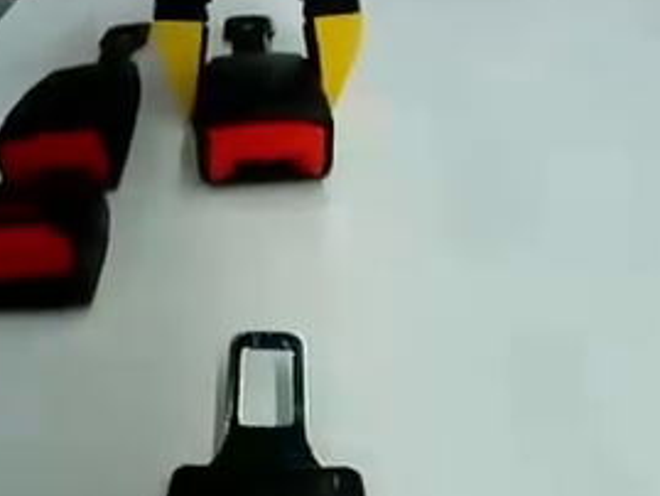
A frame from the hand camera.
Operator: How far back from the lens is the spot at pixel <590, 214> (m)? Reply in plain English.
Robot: Measured from the camera, the spot at pixel <590, 214> is 0.235 metres away.
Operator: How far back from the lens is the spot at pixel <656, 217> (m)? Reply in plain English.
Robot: Measured from the camera, the spot at pixel <656, 217> is 0.246 metres away.
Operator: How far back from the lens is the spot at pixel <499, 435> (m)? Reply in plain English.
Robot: Measured from the camera, the spot at pixel <499, 435> is 0.157 metres away.
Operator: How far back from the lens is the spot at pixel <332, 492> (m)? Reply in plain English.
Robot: Measured from the camera, the spot at pixel <332, 492> is 0.114 metres away.
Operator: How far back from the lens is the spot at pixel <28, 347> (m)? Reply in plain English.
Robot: Measured from the camera, the spot at pixel <28, 347> is 0.154 metres away.
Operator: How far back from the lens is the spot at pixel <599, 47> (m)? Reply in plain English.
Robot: Measured from the camera, the spot at pixel <599, 47> is 0.383 metres away.
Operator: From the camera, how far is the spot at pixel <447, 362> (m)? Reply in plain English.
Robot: As far as I can tell, the spot at pixel <447, 362> is 0.172 metres from the camera.
